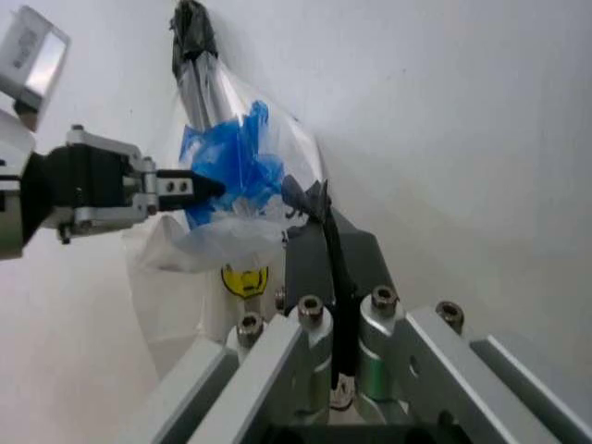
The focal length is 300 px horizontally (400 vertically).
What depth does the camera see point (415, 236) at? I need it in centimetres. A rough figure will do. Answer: Around 40 cm.
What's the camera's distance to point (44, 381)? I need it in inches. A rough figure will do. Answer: 22 in or so.
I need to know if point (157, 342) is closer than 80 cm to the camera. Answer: yes
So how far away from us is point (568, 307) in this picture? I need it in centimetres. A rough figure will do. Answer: About 40 cm from the camera.
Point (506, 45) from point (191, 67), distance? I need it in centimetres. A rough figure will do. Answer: Roughly 36 cm in a straight line.
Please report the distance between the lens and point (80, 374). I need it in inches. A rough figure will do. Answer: I'd estimate 21 in.
